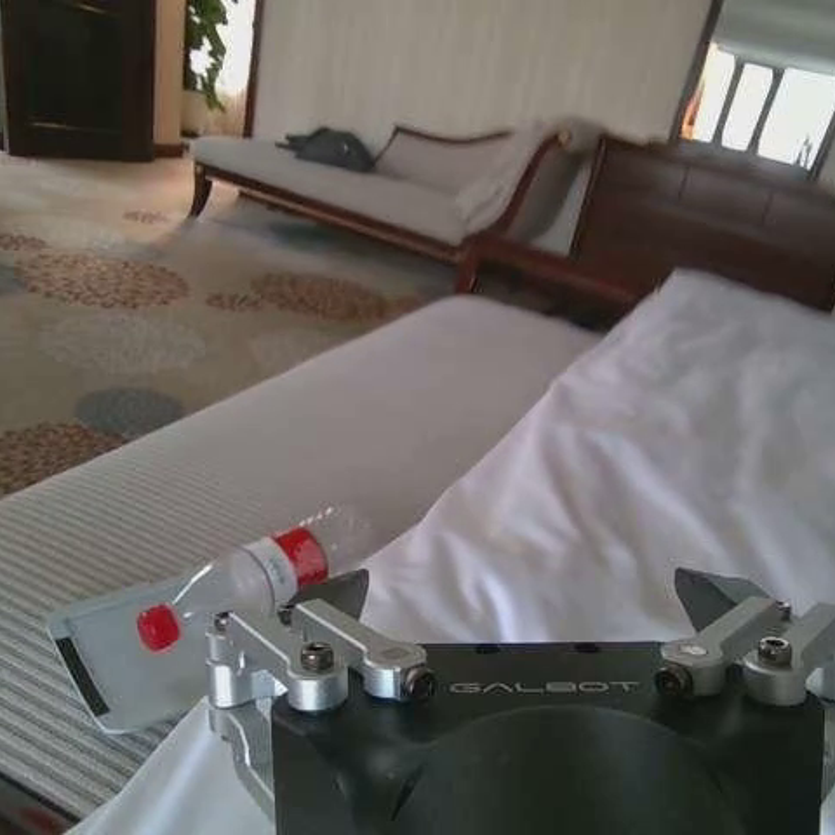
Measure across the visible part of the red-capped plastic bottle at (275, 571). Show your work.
Actual size ≈ 21.9 cm
Edge pixels: (140, 634), (372, 526)
Size in pixels = sqrt((372 - 140)^2 + (634 - 526)^2) = 256 px
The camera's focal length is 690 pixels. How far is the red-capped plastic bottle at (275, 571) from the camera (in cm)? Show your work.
Distance from the camera = focal length * actual size / size in pixels = 690 * 21.9 / 256 = 59.0 cm
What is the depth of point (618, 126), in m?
3.270
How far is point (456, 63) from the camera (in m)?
3.417
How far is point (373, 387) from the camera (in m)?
1.063
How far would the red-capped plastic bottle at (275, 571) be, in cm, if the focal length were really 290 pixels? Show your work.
Distance from the camera = focal length * actual size / size in pixels = 290 * 21.9 / 256 = 24.8 cm
